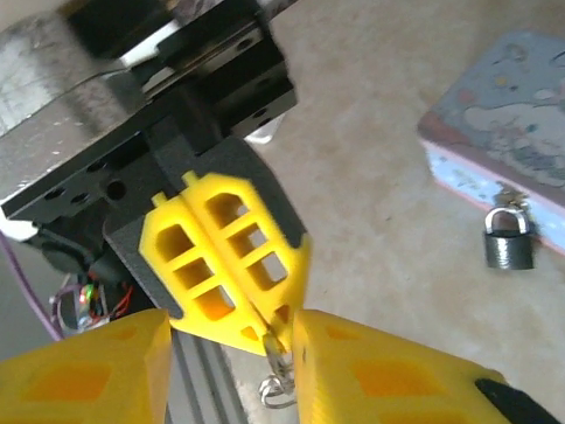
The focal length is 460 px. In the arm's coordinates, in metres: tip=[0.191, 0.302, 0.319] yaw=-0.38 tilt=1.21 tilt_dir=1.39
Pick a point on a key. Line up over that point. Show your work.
Key: pixel (272, 343)
Where the gripper would land: below the image
Gap right in the image ≈ -0.013 m
Gap up in the image ≈ 0.012 m
Image right, in the arm's axes = (cos(yaw), sin(yaw)) = (cos(-0.38), sin(-0.38)) = (0.929, -0.371)
Image up, in the arm's axes = (-sin(yaw), cos(yaw)) = (0.371, 0.929)
Move = gap right * image right + gap up * image up = -0.013 * (0.929, -0.371) + 0.012 * (0.371, 0.929) = (-0.008, 0.016) m
Goal = tip + move = (0.191, 0.302) + (-0.008, 0.016) = (0.183, 0.318) m
Length of the move = sqrt((-0.008)^2 + 0.016^2) = 0.018 m
Already lined up (within 0.02 m)? 0.018 < 0.02, so yes
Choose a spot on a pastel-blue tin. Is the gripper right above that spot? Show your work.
Pastel-blue tin: pixel (532, 137)
Where the gripper would land: below the image
Gap right in the image ≈ 0.121 m
Gap up in the image ≈ 0.186 m
Image right, in the arm's axes = (cos(yaw), sin(yaw)) = (cos(-0.38), sin(-0.38)) = (0.929, -0.371)
Image up, in the arm's axes = (-sin(yaw), cos(yaw)) = (0.371, 0.929)
Move = gap right * image right + gap up * image up = 0.121 * (0.929, -0.371) + 0.186 * (0.371, 0.929) = (0.181, 0.128) m
Goal = tip + move = (0.191, 0.302) + (0.181, 0.128) = (0.372, 0.430) m
Length of the move = sqrt(0.181^2 + 0.128^2) = 0.222 m
Lined up (within 0.02 m)? 0.222 >= 0.02, so no
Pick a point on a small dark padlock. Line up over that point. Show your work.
Small dark padlock: pixel (509, 237)
Where the gripper would land: below the image
Gap right in the image ≈ 0.084 m
Gap up in the image ≈ 0.137 m
Image right, in the arm's axes = (cos(yaw), sin(yaw)) = (cos(-0.38), sin(-0.38)) = (0.929, -0.371)
Image up, in the arm's axes = (-sin(yaw), cos(yaw)) = (0.371, 0.929)
Move = gap right * image right + gap up * image up = 0.084 * (0.929, -0.371) + 0.137 * (0.371, 0.929) = (0.129, 0.096) m
Goal = tip + move = (0.191, 0.302) + (0.129, 0.096) = (0.320, 0.398) m
Length of the move = sqrt(0.129^2 + 0.096^2) = 0.161 m
Already lined up (within 0.02 m)? 0.161 >= 0.02, so no
